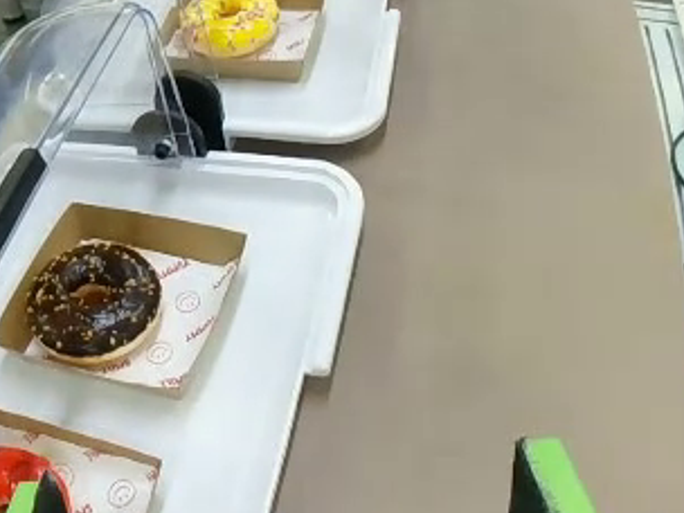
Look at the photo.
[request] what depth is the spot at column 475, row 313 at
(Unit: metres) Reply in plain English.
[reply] The spot at column 475, row 313 sits 0.551 metres from the camera.
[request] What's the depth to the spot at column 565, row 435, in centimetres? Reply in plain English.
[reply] The spot at column 565, row 435 is at a depth of 49.3 centimetres.
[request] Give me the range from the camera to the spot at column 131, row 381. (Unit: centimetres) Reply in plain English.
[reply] The distance from the camera to the spot at column 131, row 381 is 51.1 centimetres.
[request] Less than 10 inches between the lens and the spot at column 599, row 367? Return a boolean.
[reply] False
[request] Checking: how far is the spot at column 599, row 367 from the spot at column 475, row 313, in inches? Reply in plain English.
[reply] The straight-line distance between the spot at column 599, row 367 and the spot at column 475, row 313 is 3.6 inches.
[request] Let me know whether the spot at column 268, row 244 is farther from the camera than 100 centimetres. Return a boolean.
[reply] False
